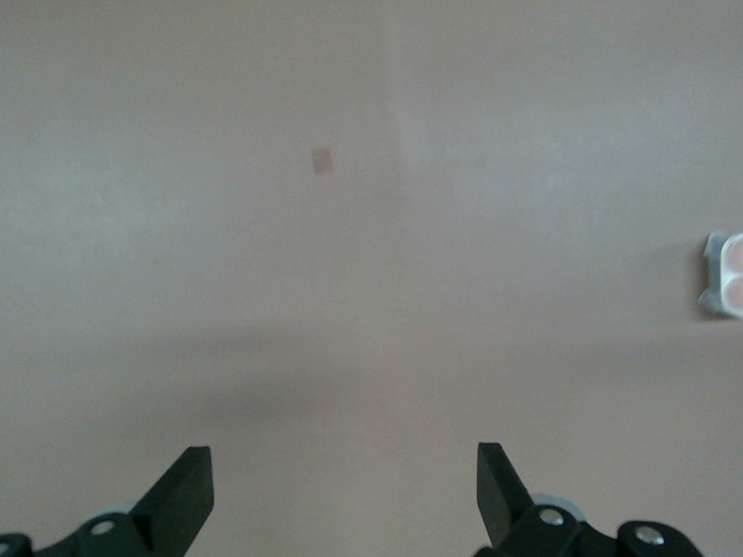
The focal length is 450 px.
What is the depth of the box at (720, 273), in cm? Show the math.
Real size ≈ 10.4 cm
Endpoints: (720, 232), (720, 316)
Apparent size = 316 − 232 = 84 px
Depth = focal length × real size / apparent size = 450 × 10.4 / 84 = 55.7 cm
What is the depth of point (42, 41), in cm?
55.4
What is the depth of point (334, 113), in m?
0.555
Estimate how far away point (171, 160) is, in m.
0.565
